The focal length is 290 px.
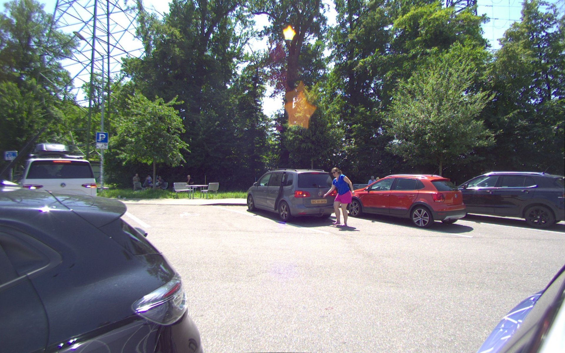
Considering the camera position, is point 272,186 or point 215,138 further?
point 215,138

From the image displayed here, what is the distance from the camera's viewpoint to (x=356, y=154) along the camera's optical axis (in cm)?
2487

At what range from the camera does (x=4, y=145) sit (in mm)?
26300

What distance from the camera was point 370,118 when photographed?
84.9 feet

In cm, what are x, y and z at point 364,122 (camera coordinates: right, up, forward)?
(733, 412, 2491)

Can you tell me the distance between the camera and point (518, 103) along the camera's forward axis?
2147 centimetres

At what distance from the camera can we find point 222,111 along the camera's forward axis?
2967 cm

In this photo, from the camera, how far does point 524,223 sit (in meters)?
8.90

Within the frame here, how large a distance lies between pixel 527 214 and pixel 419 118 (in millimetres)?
9142

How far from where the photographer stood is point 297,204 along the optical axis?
870cm

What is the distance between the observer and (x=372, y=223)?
28.6ft

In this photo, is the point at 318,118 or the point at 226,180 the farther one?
the point at 226,180

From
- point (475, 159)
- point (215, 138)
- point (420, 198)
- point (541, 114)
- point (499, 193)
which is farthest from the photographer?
point (215, 138)

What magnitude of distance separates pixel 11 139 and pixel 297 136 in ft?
88.8

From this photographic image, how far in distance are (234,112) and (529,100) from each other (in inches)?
950

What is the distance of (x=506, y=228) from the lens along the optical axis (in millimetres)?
8021

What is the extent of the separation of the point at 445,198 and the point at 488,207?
2.60 m

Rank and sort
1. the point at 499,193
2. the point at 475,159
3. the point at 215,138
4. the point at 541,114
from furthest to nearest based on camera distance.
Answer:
the point at 215,138, the point at 541,114, the point at 475,159, the point at 499,193

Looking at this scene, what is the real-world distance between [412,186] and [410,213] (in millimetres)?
751

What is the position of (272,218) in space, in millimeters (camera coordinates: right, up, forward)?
(-213, -1437, 9718)

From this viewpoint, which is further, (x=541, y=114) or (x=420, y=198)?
(x=541, y=114)

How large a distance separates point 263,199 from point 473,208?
23.2 feet

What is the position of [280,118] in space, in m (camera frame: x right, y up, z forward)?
(0.19, 5.15, 28.49)
